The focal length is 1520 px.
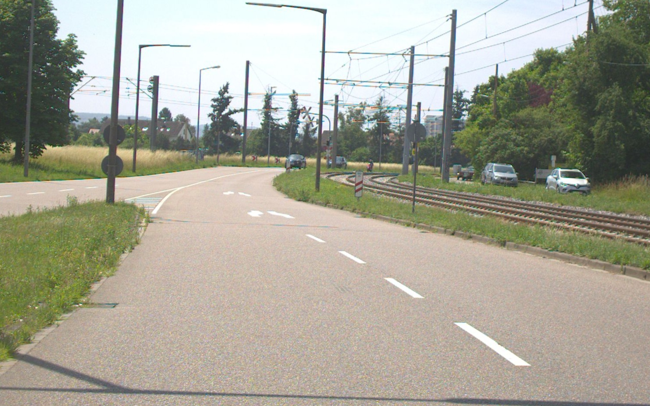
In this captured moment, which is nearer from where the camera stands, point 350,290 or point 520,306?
point 520,306

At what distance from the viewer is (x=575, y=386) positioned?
35.0 feet

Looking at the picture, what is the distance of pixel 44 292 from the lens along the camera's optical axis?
1519 centimetres

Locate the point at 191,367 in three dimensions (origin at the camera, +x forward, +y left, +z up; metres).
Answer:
(11.05, 0.97, -1.19)

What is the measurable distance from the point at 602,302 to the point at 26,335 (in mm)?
7503

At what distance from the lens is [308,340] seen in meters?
13.0

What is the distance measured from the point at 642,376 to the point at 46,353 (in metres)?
4.53

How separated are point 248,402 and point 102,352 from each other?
2.67 meters

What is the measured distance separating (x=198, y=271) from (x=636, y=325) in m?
7.29

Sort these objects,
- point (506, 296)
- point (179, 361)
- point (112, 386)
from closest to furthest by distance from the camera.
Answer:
point (112, 386) < point (179, 361) < point (506, 296)

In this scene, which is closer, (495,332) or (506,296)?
(495,332)

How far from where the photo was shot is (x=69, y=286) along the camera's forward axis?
16246 millimetres

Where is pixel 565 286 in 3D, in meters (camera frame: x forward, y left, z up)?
(19.70, -3.11, -1.08)

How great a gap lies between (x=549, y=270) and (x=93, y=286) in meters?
8.17

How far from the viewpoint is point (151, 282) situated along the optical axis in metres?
18.8

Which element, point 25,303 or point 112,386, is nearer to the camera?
point 112,386

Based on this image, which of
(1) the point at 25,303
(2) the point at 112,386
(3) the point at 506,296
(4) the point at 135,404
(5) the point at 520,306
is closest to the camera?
(4) the point at 135,404

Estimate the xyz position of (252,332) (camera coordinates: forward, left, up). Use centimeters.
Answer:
(1350, 64, -114)

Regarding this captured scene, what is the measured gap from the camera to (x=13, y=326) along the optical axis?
12.5m

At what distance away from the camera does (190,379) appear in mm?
10509

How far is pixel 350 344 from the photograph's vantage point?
503 inches

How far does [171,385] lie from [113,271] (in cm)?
922

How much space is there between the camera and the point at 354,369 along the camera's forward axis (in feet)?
36.9
